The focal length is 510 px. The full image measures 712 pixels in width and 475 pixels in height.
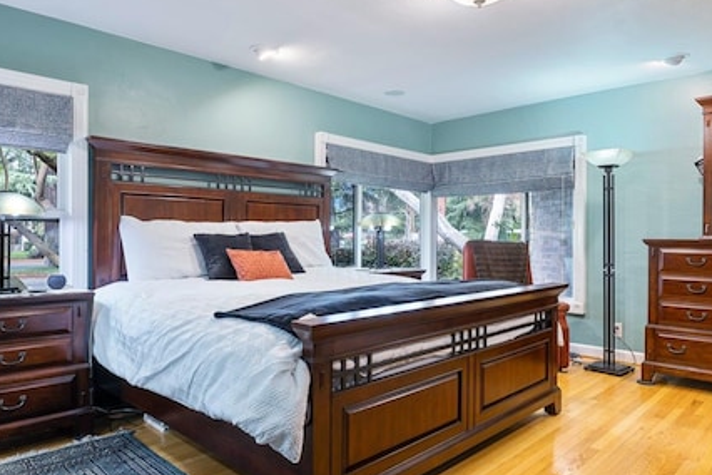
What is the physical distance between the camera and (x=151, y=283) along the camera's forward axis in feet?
9.89

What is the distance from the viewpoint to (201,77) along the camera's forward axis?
13.0 ft

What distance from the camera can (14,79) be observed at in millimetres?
3016

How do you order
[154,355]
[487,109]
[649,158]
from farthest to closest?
[487,109] → [649,158] → [154,355]

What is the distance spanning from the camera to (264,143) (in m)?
4.37

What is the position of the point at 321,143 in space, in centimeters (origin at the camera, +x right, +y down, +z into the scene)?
(-32, -88, 478)

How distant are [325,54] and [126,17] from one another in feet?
4.47

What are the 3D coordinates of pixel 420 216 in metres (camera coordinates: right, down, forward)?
(0.76, -0.25, 6.08)

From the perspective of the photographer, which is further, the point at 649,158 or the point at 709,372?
the point at 649,158

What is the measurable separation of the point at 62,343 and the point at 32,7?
2.01 metres

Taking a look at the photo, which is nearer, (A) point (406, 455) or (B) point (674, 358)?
(A) point (406, 455)

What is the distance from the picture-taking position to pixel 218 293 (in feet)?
8.61

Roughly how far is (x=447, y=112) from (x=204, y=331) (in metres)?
4.19

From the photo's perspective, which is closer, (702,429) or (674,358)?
(702,429)

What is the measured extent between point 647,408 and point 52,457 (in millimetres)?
3454

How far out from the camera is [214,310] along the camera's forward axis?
2243 mm

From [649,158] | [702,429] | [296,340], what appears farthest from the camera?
[649,158]

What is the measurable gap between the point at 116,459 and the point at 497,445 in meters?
1.92

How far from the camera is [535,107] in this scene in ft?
16.8

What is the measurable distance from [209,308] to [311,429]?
0.82m

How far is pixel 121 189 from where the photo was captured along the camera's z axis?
11.3ft

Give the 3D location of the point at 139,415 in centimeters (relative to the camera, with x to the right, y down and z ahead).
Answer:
(-134, 110, 316)

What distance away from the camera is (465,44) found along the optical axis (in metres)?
3.62
